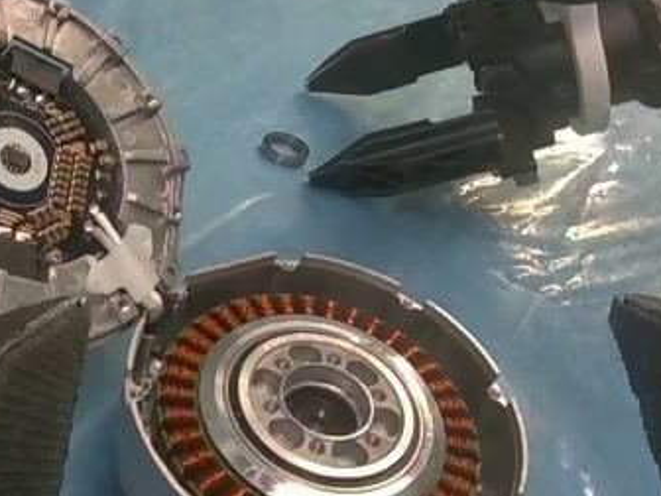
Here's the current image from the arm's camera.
Operator: Does the camera see the point at (282, 276) at a greater distance than the point at (286, 378)? Return a boolean.
Robot: true
Operator: Ranking the point at (406, 69) and the point at (28, 247) by distance from the camera, which comes out farther?
Robot: the point at (406, 69)
Operator: Quick one: the point at (260, 355) nearer the lens than the point at (199, 44)? Return a boolean.
Robot: true
Operator: how far between the point at (199, 44) and the point at (406, 69)
Round it. Spell it out.
Robot: eleven centimetres
Operator: Estimate how far from the lens the point at (362, 380) is. Round it. Spell it out.
Robot: nineteen centimetres
